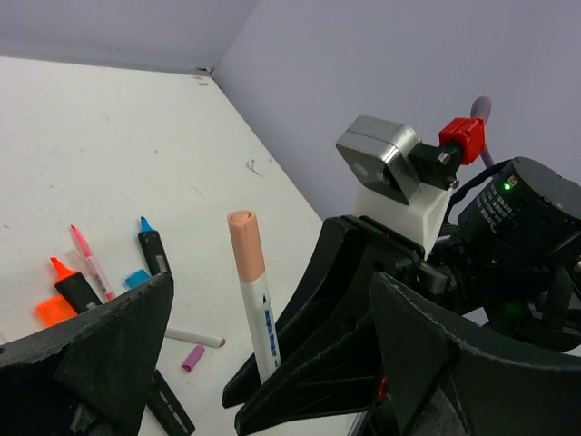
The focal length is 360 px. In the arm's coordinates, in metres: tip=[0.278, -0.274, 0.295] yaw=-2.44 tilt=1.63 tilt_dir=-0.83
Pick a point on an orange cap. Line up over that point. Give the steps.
Orange cap: at (53, 311)
Going straight down, the gripper lands at: (258, 294)
Offset right in the picture ≈ -0.071 m
Offset up in the picture ≈ 0.093 m (measured in the arm's xy plane; from this camera angle, the point appears below the landing spot)
Picture right, in the arm's axes = (cos(yaw), sin(yaw)) = (cos(-2.44), sin(-2.44)) = (-0.764, -0.645)
Picture up, in the arm's axes = (-sin(yaw), cos(yaw)) = (0.645, -0.764)
Move = offset right * picture right + offset up * picture up = -0.071 * (-0.764, -0.645) + 0.093 * (0.645, -0.764) = (0.114, -0.025) m
Target = tip + move = (0.278, -0.274) + (0.114, -0.025) = (0.392, -0.299) m
Length of the move = sqrt(0.114^2 + (-0.025)^2) = 0.117 m
Already lined up (within 0.02 m)? 0.117 >= 0.02, so no
